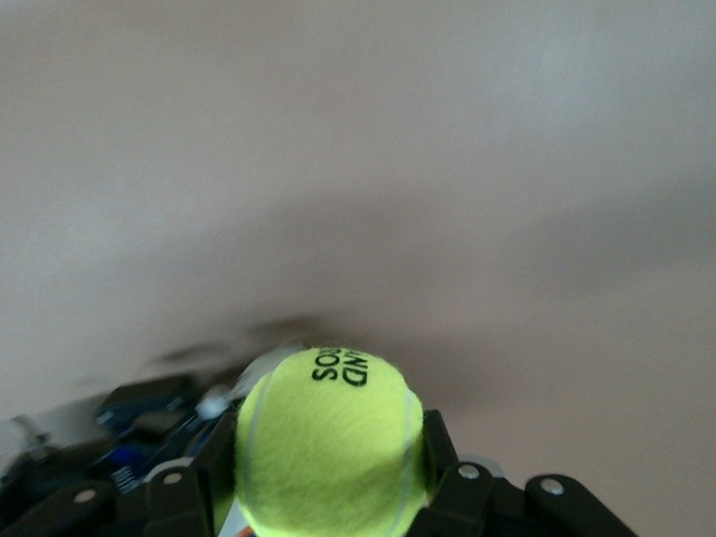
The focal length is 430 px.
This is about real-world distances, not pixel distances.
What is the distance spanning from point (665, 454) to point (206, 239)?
439 millimetres

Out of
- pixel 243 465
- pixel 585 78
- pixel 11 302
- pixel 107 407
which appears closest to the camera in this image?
pixel 243 465

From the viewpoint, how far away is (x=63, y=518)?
9.5 cm

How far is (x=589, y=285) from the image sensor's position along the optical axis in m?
0.343

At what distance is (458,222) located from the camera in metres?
0.341

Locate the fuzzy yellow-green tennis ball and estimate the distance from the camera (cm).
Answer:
(330, 442), 12.4 cm

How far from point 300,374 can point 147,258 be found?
295 millimetres

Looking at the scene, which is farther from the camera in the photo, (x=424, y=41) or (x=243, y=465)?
(x=424, y=41)

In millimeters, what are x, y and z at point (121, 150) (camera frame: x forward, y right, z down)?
(355, -198, -99)

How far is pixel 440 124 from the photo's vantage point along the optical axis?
324mm

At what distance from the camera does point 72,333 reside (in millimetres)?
405

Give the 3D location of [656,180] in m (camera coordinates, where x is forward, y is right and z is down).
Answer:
(0.317, 0.219, -0.066)

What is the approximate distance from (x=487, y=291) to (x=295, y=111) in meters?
0.209

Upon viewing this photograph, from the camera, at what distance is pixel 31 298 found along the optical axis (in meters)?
0.400

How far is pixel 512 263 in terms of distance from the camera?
345 millimetres

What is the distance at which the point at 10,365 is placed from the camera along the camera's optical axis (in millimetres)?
423

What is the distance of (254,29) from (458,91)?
6.24 inches

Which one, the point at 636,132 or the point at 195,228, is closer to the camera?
the point at 636,132
